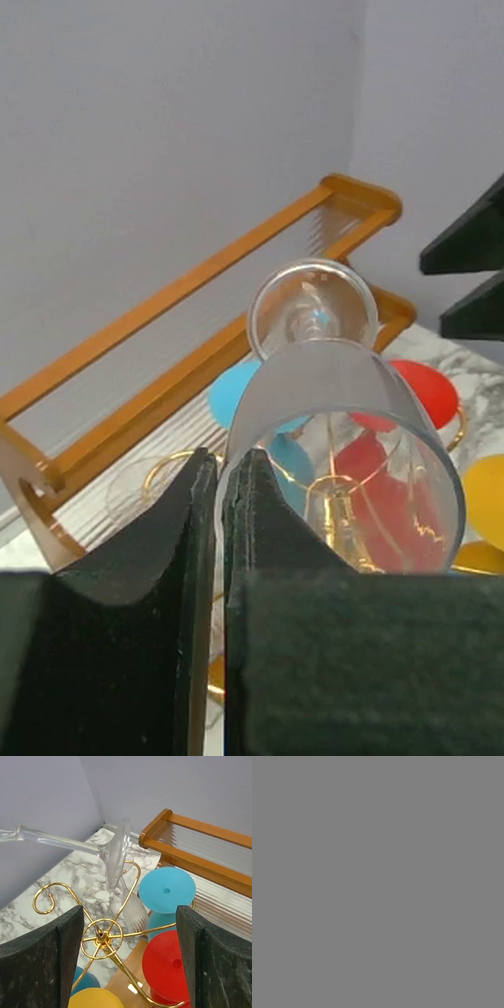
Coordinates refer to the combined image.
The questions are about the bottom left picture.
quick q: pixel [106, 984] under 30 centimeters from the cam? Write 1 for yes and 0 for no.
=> 0
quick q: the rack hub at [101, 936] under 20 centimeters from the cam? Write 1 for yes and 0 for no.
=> 0
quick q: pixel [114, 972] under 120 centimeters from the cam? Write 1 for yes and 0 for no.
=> 1
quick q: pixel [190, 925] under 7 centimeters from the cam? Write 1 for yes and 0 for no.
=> 0
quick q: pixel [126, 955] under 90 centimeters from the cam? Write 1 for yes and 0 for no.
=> 1
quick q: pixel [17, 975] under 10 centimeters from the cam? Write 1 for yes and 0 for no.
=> 1
